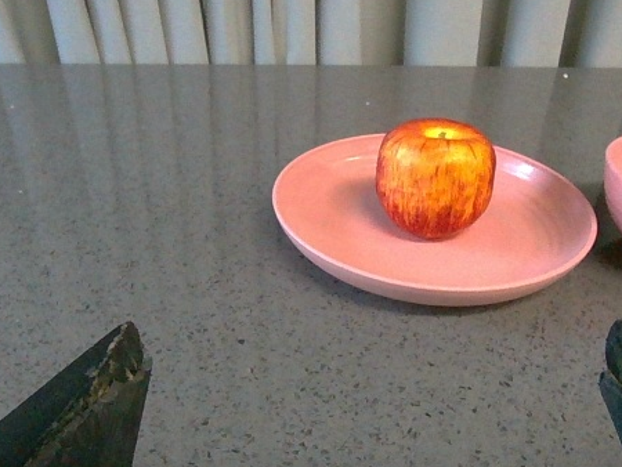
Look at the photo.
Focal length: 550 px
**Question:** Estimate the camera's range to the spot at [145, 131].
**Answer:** roughly 19.8 in

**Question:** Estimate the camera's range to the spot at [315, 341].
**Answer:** roughly 10.4 in

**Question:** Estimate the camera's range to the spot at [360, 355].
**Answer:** roughly 10.1 in

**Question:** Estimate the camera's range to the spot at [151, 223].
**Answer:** roughly 14.2 in

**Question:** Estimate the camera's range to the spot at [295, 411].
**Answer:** roughly 9.0 in

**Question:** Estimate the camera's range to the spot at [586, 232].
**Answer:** roughly 11.6 in

